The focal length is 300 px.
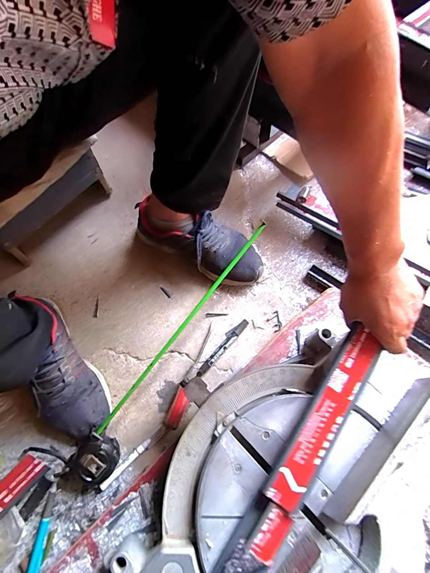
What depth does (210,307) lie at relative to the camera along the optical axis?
601mm

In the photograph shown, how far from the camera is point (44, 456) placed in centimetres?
48.5

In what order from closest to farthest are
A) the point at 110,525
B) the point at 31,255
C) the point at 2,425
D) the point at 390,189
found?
the point at 390,189 → the point at 110,525 → the point at 2,425 → the point at 31,255

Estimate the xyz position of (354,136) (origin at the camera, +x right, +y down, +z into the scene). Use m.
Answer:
(0.125, -0.134, 0.272)

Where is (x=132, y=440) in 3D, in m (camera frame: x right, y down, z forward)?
(-0.139, 0.261, 0.513)

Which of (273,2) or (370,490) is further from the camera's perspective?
(370,490)

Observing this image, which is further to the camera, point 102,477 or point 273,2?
point 102,477

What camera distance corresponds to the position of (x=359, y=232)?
0.34m

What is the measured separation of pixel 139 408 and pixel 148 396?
2.4 cm

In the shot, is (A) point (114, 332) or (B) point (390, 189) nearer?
(B) point (390, 189)

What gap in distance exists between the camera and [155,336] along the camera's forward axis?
58.5 centimetres

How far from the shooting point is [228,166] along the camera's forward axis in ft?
1.66

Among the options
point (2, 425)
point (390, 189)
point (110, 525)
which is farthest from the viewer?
point (2, 425)

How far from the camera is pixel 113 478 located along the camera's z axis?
47.9 cm

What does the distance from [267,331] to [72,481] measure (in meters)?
0.41

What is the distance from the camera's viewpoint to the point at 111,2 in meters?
0.22

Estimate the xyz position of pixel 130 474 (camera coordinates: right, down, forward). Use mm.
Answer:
(-137, 308, 495)

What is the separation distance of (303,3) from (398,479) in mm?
510

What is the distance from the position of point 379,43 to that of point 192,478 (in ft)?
1.67

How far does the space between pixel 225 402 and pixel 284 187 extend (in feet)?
1.62

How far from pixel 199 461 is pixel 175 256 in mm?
381

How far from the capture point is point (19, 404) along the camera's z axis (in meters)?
0.54

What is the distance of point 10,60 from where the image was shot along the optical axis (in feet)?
0.77
